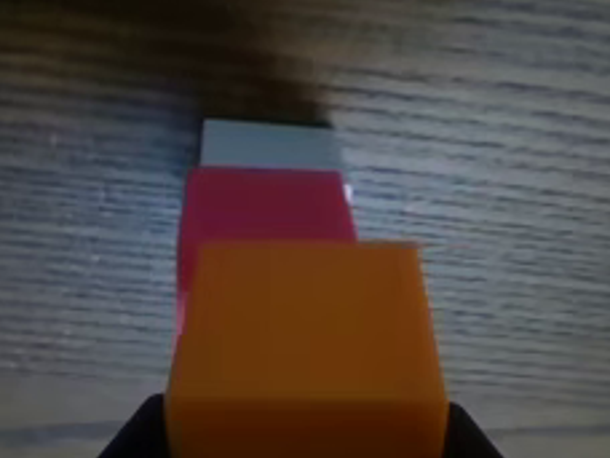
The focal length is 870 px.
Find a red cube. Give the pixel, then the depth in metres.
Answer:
(266,218), 0.133 metres

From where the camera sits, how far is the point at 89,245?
17.5 cm

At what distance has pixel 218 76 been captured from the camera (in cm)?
16.2

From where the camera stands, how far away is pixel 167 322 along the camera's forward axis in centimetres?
18.5

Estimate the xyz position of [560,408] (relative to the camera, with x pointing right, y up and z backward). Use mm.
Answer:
(58, -40, -203)

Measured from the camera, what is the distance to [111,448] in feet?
0.282

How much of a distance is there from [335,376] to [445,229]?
0.318 feet

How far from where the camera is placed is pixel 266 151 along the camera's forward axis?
16.1 cm

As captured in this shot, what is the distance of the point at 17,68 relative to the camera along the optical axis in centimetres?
15.8

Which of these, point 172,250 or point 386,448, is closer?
point 386,448

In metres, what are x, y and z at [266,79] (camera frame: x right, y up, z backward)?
(-0.007, 0.029, -0.163)

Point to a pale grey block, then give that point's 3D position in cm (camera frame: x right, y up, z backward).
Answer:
(268, 145), at (-0.7, 1.6, -16.1)

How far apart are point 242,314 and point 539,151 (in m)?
0.099

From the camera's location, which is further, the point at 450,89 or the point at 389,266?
the point at 450,89

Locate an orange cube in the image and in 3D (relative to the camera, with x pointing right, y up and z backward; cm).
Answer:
(309,400), at (0.0, -1.6, -8.6)

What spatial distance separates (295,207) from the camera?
0.135 metres

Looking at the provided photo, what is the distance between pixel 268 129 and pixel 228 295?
7.2 centimetres

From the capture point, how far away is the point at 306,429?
87 millimetres

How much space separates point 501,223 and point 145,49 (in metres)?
0.080
